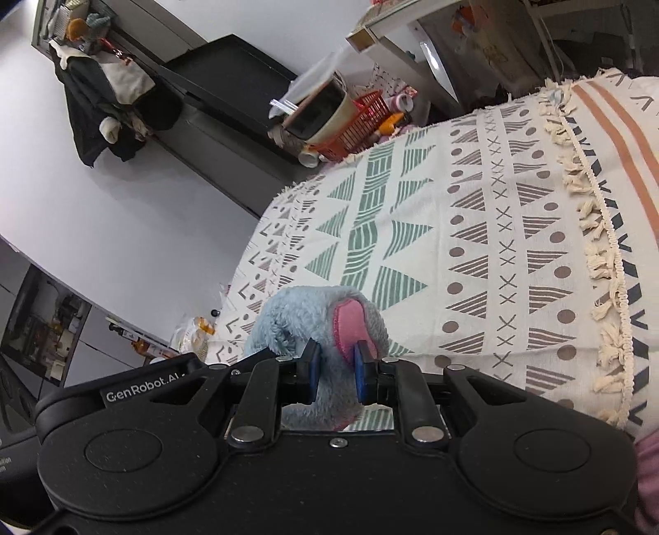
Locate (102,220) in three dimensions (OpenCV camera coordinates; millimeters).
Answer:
(-1148, -244, 1160)

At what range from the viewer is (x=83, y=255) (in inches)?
42.40

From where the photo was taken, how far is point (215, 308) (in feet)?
5.157

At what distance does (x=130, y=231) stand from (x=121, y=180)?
0.897 ft

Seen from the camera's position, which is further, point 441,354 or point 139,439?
point 441,354

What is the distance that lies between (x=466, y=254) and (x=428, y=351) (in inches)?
4.66

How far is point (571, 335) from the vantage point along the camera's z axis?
0.205 meters

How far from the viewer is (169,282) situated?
1.405 meters

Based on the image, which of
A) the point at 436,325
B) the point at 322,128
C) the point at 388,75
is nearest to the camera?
the point at 436,325

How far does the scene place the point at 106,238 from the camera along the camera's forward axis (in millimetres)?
1174

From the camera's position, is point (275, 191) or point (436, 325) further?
point (275, 191)

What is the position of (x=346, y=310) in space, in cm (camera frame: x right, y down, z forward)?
(0.3, 1.8, 14.2)

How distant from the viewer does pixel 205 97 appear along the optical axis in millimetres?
673

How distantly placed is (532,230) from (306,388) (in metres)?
0.304

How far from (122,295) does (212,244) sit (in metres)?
0.586

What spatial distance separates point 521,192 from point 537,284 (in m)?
0.122

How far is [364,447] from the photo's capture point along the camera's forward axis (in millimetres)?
54

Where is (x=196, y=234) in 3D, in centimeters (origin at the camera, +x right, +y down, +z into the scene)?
(-77.8, -20.0, 155.0)

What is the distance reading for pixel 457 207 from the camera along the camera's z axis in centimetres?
36.2

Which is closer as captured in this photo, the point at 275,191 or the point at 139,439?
the point at 139,439

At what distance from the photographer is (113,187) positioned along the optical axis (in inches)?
47.17

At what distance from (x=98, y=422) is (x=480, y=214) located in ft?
1.254

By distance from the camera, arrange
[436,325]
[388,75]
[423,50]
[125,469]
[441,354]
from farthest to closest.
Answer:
1. [388,75]
2. [423,50]
3. [436,325]
4. [441,354]
5. [125,469]
